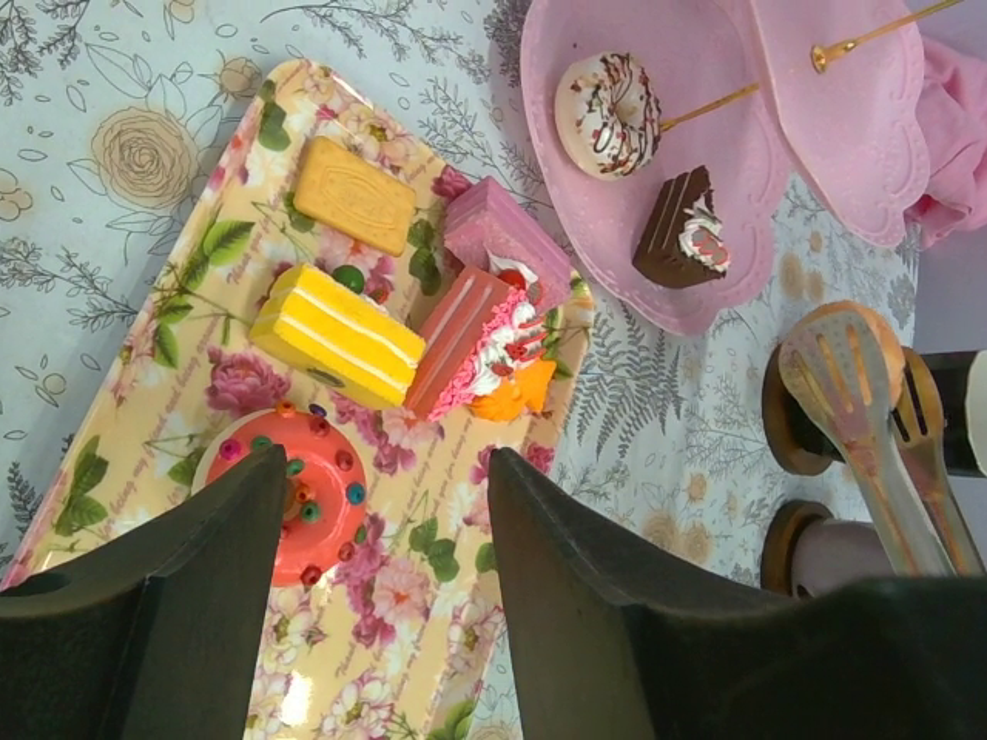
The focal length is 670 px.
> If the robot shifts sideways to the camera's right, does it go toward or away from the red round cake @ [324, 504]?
away from
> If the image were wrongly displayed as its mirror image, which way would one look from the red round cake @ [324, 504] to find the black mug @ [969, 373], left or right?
left
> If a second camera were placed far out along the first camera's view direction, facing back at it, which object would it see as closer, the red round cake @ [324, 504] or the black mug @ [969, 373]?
the black mug
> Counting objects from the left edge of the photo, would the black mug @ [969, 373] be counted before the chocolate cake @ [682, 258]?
no
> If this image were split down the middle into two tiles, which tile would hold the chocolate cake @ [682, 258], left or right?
right
